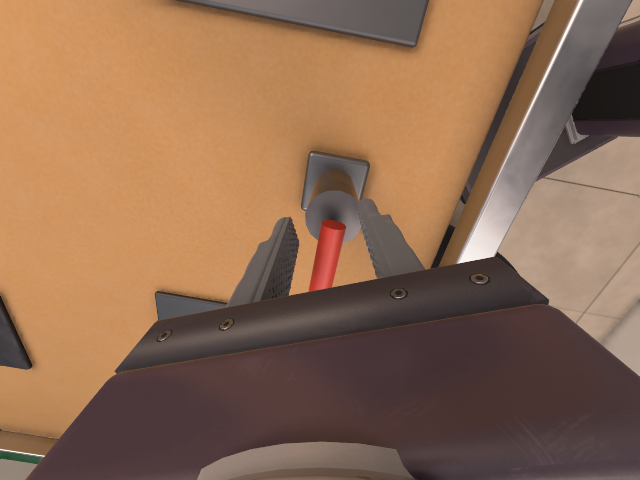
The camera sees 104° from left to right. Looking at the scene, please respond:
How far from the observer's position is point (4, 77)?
10.34 inches

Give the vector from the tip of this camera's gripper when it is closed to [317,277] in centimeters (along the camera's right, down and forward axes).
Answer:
(-0.7, 4.1, 0.0)

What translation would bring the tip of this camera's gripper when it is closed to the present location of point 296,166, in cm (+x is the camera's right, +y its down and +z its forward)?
(-3.2, -7.2, 10.0)

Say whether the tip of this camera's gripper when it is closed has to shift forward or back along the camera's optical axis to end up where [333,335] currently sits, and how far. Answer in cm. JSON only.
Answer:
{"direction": "back", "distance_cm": 12.5}

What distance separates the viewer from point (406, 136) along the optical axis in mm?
266

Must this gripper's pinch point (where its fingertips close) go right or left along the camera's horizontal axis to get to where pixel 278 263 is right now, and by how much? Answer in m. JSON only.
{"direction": "left", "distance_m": 0.027}

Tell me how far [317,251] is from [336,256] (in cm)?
1.4

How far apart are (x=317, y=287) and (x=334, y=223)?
0.166ft

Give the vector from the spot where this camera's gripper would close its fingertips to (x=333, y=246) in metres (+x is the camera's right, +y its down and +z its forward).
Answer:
(0.004, 0.017, -0.012)

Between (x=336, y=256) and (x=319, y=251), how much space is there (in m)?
0.013

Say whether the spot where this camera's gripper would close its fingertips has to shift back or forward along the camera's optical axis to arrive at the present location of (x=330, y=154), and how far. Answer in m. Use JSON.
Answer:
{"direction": "forward", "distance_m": 0.084}

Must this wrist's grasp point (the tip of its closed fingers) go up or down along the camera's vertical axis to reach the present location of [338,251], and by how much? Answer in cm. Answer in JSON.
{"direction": "down", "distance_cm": 2.1}

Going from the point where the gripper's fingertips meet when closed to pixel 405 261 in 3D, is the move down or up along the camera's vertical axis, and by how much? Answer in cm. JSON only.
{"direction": "down", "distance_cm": 2.1}

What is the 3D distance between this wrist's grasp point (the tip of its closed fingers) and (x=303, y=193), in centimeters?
11.3

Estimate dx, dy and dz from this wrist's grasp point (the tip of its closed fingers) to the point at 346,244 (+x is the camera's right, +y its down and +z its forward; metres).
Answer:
(0.029, 0.018, 0.138)

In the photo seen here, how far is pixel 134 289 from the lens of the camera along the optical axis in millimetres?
372

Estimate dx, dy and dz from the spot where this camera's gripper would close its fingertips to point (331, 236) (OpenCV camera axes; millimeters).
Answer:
(3, 10, -15)

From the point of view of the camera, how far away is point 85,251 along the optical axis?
0.349m

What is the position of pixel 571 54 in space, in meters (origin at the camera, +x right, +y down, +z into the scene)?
(0.205, -0.151, 0.203)

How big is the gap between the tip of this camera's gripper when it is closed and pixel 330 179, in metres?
0.050
